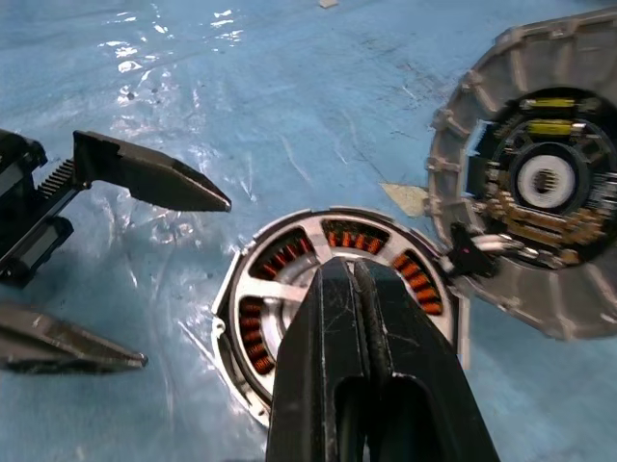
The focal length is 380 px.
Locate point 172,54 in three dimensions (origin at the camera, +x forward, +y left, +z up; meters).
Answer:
(0.323, 0.113, 0.154)

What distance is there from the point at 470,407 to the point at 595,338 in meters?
0.076

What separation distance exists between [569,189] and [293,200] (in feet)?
0.446

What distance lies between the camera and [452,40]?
314 millimetres

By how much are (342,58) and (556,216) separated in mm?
238

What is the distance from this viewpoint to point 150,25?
0.359 meters

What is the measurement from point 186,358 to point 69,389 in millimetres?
51

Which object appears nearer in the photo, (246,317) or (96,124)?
(246,317)

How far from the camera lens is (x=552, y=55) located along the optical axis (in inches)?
4.24

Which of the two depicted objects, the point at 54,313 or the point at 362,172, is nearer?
the point at 54,313

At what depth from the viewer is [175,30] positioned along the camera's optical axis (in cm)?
35.0

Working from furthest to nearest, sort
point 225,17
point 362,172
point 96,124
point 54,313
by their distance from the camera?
point 225,17, point 96,124, point 362,172, point 54,313

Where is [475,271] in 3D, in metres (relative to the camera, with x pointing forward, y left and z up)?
(0.139, -0.063, -0.014)

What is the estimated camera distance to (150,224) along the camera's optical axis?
21.3cm

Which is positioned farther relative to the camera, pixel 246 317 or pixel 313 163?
pixel 313 163

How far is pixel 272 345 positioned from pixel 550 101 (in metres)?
0.122

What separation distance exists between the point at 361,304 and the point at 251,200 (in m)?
0.153

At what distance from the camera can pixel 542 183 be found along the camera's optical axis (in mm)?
120

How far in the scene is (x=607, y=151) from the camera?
10.3cm

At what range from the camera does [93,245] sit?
0.207m

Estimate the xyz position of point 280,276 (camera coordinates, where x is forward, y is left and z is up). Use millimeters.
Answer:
(157, 10, -18)

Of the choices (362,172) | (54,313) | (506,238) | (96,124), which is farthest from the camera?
(96,124)

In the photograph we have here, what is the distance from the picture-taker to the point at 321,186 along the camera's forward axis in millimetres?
224
